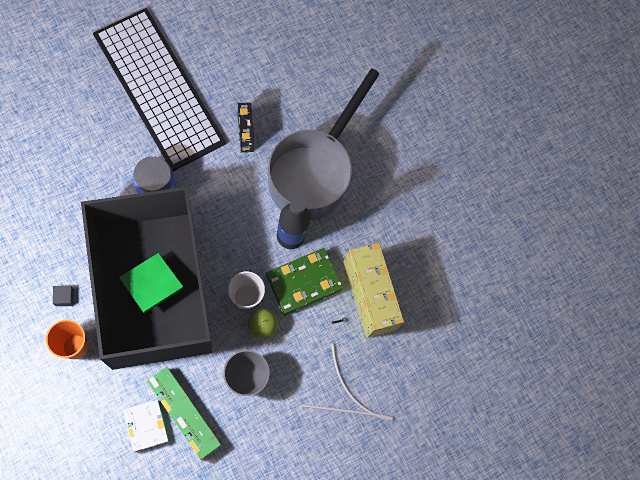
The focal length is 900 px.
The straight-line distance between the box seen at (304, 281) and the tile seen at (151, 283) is 0.3 m.
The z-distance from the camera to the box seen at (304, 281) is 1.8 m.
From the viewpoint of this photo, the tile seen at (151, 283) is 1.8 m away.
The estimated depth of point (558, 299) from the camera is 1.9 m.
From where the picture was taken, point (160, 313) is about 1.8 m away.
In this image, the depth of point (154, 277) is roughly 1.8 m.
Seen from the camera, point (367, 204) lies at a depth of 1.9 m.
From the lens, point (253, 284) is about 1.8 m away.
